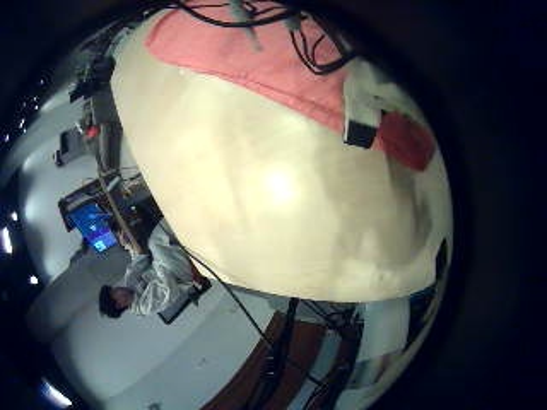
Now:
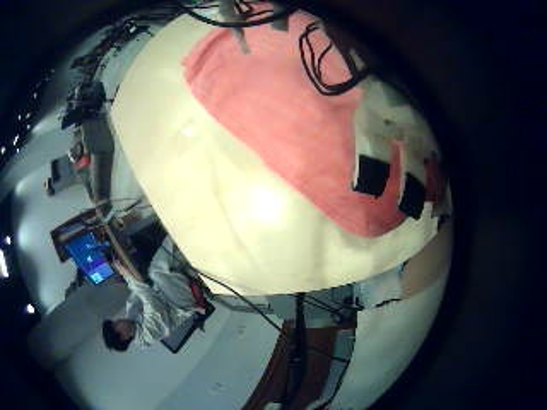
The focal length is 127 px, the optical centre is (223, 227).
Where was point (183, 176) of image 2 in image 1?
[167, 139]
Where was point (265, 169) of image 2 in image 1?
[266, 125]
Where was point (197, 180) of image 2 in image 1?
[180, 142]
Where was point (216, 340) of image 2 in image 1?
[209, 316]
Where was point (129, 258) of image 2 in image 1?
[129, 230]
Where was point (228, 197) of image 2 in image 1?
[214, 164]
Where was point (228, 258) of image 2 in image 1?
[214, 242]
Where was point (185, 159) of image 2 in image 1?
[169, 118]
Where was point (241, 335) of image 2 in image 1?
[234, 314]
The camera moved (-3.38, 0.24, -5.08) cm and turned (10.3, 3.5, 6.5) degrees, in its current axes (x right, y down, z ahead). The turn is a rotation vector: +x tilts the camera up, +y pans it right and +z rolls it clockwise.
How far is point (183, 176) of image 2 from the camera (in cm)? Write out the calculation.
Same point in image 1: (167, 139)
Lens distortion: too large to triangulate
Estimated depth ≈ 22.7 cm
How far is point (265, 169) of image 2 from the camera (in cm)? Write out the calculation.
Same point in image 1: (266, 125)
Lens distortion: too large to triangulate
Estimated depth ≈ 15.3 cm
